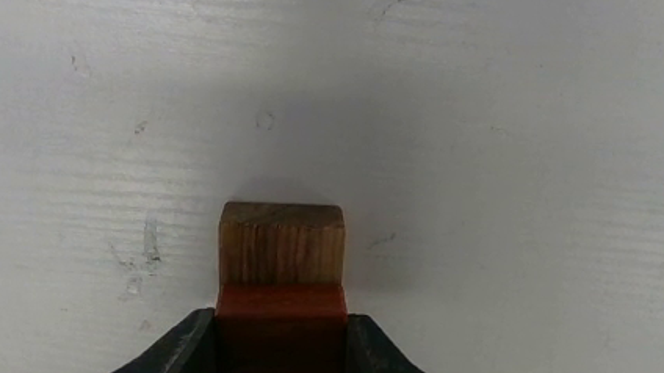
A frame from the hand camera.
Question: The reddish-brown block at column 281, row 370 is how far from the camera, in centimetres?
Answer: 14.2 centimetres

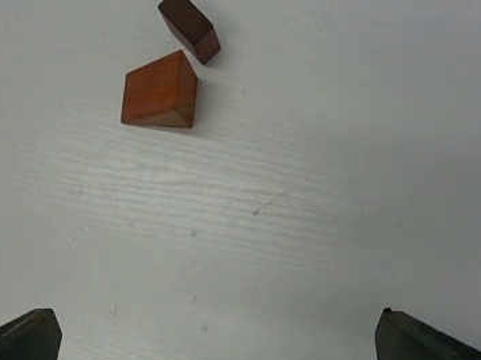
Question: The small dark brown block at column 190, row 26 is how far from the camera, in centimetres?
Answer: 26.7 centimetres

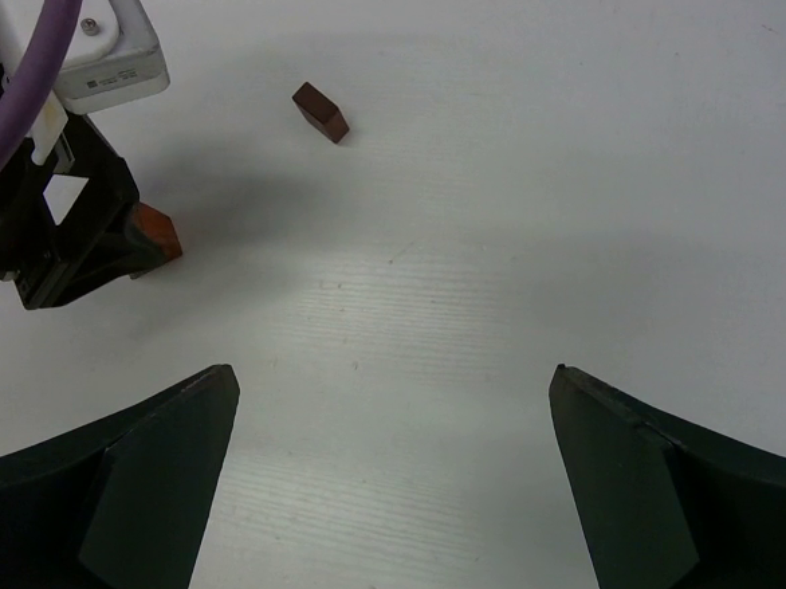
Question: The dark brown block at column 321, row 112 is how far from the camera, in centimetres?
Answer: 31.8 centimetres

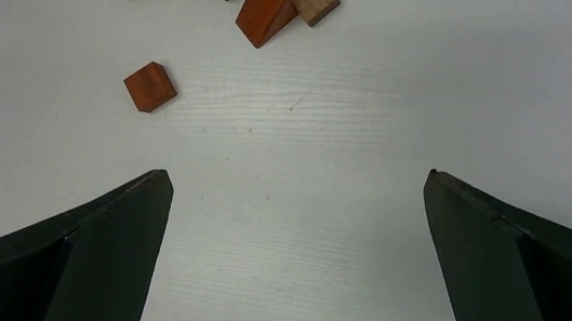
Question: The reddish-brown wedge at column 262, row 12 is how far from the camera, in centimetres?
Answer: 30.4 centimetres

